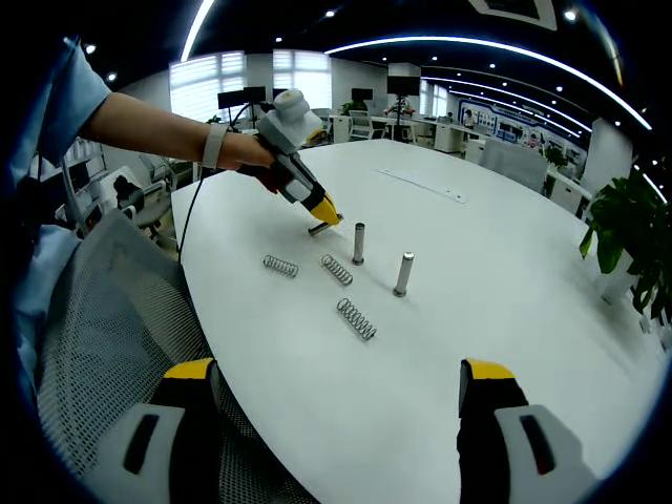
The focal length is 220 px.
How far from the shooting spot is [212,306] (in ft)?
0.804

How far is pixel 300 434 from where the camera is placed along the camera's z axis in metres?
0.141

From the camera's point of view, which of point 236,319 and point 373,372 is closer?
point 373,372

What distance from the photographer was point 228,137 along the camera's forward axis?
8.84 inches

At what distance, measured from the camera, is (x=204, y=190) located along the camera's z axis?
577 mm

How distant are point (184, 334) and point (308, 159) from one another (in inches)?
28.61

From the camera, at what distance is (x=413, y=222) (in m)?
0.400

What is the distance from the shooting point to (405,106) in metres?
3.389

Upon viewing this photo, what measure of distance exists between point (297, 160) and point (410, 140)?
4129mm

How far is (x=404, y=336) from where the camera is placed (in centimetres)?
21.8

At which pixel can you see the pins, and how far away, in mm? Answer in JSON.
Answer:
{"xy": [357, 243], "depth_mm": 287}

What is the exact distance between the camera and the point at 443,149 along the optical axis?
436.0cm

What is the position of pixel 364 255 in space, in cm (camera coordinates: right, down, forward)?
(3.6, -0.6, 32.3)

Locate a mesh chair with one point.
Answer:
[106,347]

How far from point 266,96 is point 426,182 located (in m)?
4.685

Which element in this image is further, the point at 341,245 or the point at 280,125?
the point at 341,245

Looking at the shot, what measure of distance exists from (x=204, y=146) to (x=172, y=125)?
0.185 ft

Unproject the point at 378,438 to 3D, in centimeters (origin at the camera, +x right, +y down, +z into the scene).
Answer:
(3.2, 14.8, 13.8)

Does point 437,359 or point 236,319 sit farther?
point 236,319
